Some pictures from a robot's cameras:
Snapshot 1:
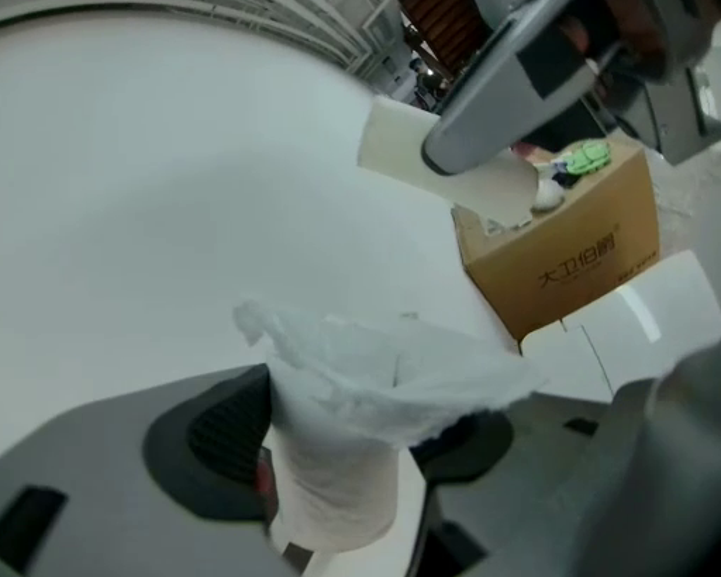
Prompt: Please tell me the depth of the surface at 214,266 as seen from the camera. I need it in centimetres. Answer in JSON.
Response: {"estimate_cm": 19}

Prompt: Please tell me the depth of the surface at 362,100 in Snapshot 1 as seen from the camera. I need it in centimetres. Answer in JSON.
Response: {"estimate_cm": 127}

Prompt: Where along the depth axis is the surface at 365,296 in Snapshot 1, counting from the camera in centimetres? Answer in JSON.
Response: {"estimate_cm": 34}

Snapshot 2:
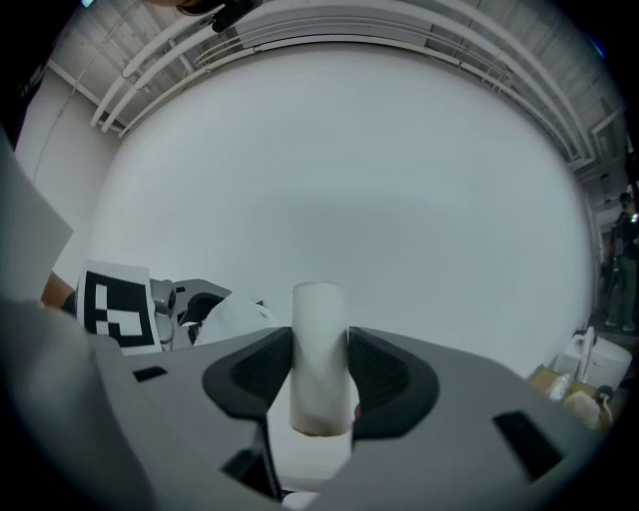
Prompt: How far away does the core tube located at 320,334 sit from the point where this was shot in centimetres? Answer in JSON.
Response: {"estimate_cm": 10}

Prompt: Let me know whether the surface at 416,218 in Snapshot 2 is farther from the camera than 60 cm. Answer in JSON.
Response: {"estimate": false}

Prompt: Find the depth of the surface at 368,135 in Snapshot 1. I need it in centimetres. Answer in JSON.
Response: {"estimate_cm": 9}

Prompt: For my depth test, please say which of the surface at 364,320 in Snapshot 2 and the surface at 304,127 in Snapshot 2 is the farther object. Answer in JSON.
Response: {"estimate": "surface at 304,127 in Snapshot 2"}

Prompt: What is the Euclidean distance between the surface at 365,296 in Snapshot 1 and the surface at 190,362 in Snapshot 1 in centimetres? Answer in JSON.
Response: {"estimate_cm": 25}

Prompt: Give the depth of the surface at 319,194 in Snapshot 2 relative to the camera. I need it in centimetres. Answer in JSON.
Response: {"estimate_cm": 33}

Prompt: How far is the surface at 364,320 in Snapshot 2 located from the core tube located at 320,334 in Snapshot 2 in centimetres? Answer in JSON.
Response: {"estimate_cm": 22}

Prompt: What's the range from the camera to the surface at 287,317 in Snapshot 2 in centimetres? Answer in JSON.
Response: {"estimate_cm": 30}

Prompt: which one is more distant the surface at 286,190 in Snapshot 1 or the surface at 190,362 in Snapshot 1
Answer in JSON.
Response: {"estimate": "surface at 286,190 in Snapshot 1"}

